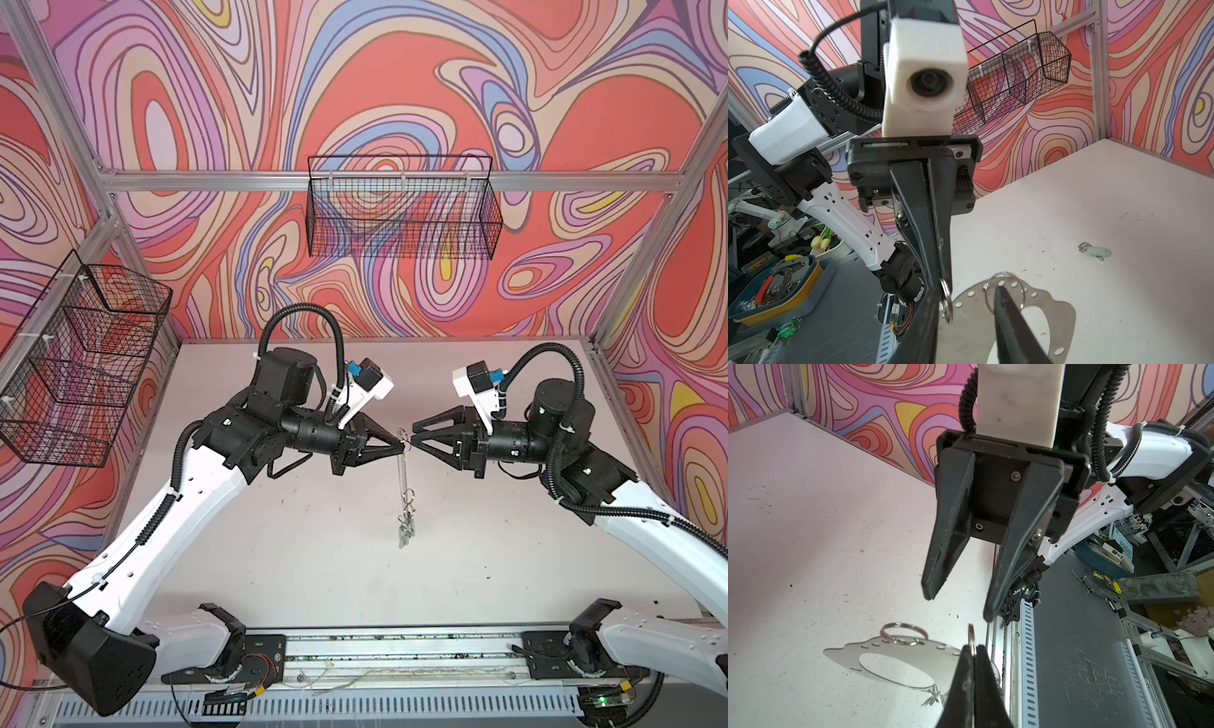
What is the depth value of the spot at pixel <999, 163>? 78.4 centimetres
Which lies at the greater depth: the spot at pixel <1114, 49> or the pale tag near <1095, 251>? the spot at pixel <1114, 49>
Which object has the greater depth, the spot at pixel <1045, 186> or the spot at pixel <919, 230>? the spot at pixel <1045, 186>
If I'm looking through this camera, how far away is the spot at pixel <892, 93>? 9.9 centimetres
Estimate the true distance between the spot at pixel <999, 163> and the pale tag near <1095, 251>. 42.6 centimetres
What's the depth to the spot at pixel <784, 201>? 33.9 centimetres
Can you tell how far the spot at pixel <830, 348> is from the camera? 48.7 centimetres
